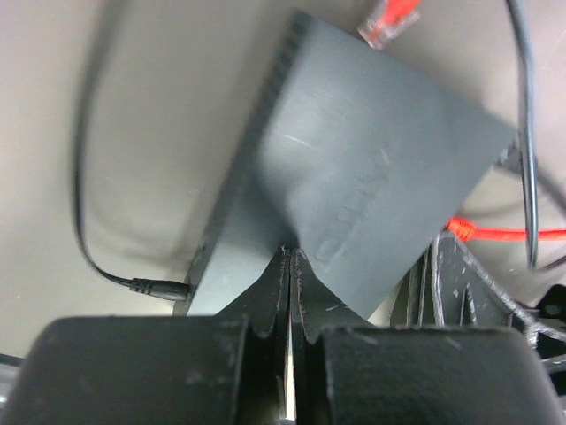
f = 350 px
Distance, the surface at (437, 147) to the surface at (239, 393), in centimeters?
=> They're about 12.0 cm apart.
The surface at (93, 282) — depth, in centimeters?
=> 16.6 cm.
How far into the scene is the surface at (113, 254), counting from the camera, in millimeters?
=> It's roughly 159 mm from the lens.
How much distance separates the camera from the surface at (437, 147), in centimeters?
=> About 12.9 cm.
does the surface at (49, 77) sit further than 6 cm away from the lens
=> Yes.
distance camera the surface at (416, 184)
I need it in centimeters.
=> 13.8 cm from the camera.
